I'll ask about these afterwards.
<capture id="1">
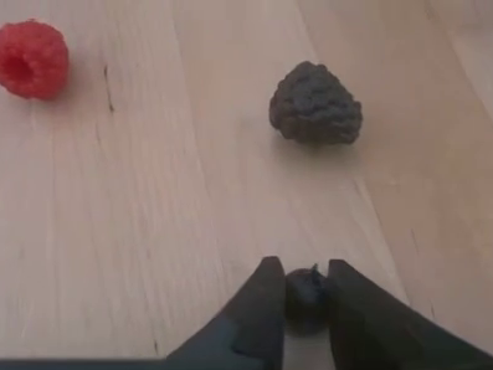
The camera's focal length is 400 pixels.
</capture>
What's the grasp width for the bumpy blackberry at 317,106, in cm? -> Best guess: 2.4 cm.
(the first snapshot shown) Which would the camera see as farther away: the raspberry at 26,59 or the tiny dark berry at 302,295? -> The raspberry is farther.
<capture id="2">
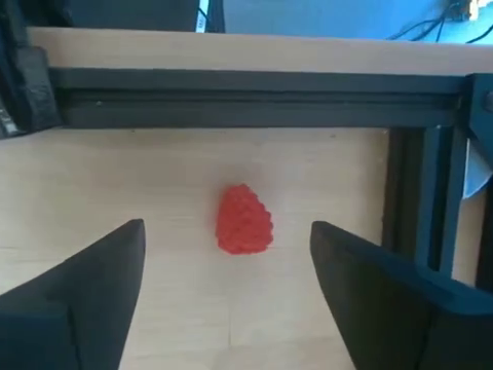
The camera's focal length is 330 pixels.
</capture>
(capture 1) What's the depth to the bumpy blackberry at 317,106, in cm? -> Roughly 10.6 cm.
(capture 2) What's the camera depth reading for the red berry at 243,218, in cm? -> Looks like 13.4 cm.
